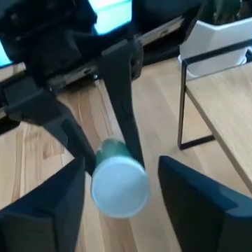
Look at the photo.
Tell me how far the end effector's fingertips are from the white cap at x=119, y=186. 1 centimeter
